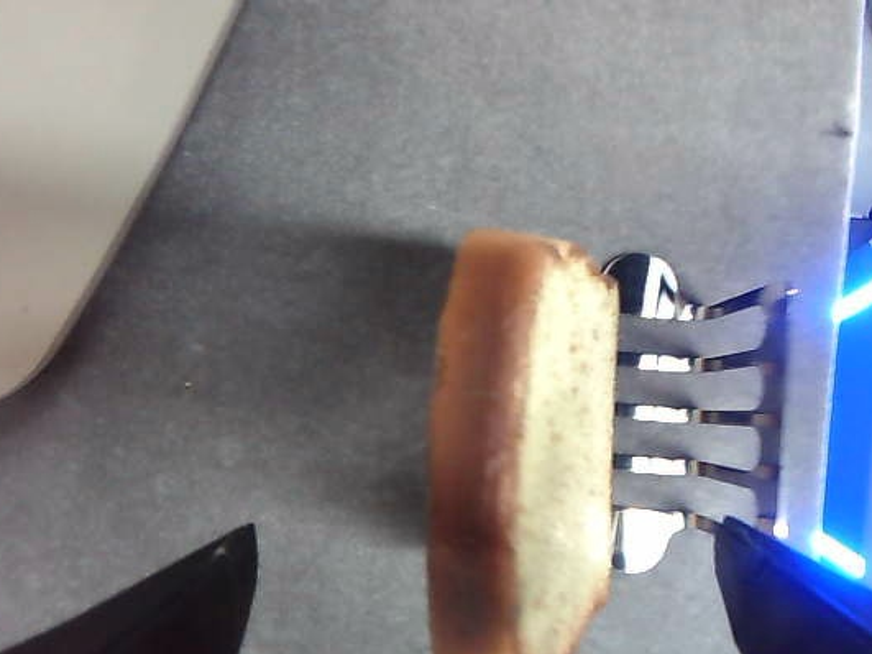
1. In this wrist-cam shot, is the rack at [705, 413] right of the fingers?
yes
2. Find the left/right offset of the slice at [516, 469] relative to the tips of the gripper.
right by 0.005 m
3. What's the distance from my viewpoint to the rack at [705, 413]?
0.274 m
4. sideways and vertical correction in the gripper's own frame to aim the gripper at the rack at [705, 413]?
right by 0.079 m; down by 0.031 m
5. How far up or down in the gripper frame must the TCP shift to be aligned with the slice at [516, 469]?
up by 0.005 m
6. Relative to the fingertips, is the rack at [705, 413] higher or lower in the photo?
higher
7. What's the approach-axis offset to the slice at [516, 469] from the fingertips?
0.030 m
